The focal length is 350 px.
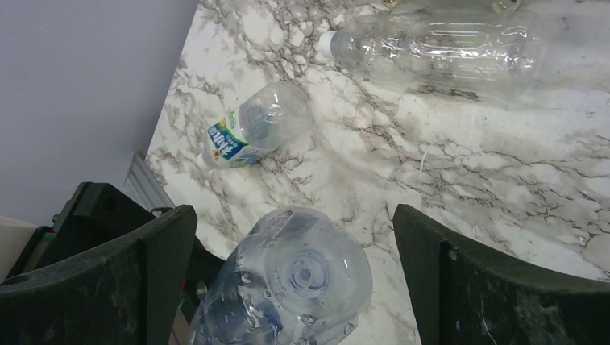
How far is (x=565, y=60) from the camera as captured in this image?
27.0 cm

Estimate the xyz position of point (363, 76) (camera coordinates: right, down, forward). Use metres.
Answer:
(0.067, -0.109, 0.395)

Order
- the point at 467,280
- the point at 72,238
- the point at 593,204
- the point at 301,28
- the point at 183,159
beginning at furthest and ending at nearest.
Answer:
the point at 183,159
the point at 301,28
the point at 593,204
the point at 72,238
the point at 467,280

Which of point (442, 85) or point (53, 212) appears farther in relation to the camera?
point (53, 212)

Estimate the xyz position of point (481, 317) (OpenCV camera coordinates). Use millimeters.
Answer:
(38, 32, 76)

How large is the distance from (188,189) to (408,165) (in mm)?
413

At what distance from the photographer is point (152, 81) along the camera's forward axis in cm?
71.2

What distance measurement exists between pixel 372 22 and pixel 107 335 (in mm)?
387

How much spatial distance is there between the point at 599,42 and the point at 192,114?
1.862ft

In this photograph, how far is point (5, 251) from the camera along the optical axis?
0.17 meters

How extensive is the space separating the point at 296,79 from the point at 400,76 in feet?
0.50

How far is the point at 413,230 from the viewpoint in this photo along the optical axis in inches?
4.81

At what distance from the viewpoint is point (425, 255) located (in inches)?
4.38

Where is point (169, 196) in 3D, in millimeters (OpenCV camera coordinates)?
(-258, 45, 668)

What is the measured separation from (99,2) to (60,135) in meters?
0.26

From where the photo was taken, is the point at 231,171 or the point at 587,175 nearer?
the point at 587,175

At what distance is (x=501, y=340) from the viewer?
0.224 ft

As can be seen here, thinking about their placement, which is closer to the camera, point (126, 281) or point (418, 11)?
point (126, 281)

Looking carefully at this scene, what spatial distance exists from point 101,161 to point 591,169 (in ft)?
2.62

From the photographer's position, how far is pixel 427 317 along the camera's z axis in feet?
0.36

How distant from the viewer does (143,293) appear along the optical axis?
10.3 centimetres

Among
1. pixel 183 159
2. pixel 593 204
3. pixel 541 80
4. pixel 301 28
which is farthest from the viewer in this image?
pixel 183 159

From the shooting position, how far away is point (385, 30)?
379mm
